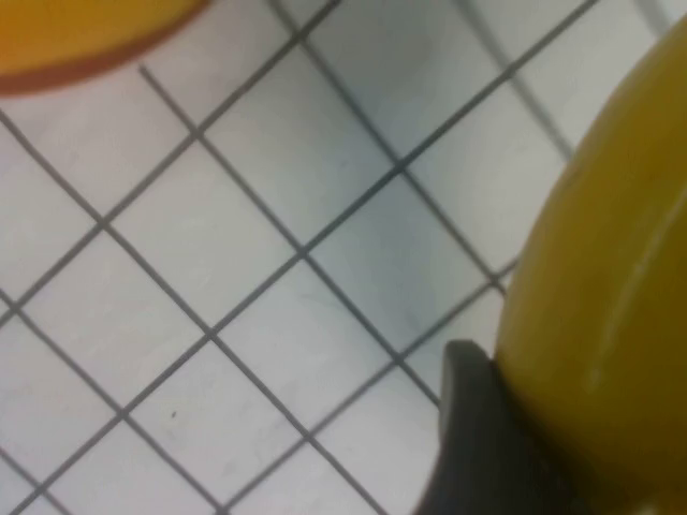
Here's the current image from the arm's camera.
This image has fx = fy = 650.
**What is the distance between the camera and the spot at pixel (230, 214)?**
213 millimetres.

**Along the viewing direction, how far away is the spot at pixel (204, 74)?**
202 millimetres.

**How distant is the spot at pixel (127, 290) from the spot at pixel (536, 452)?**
175 millimetres.

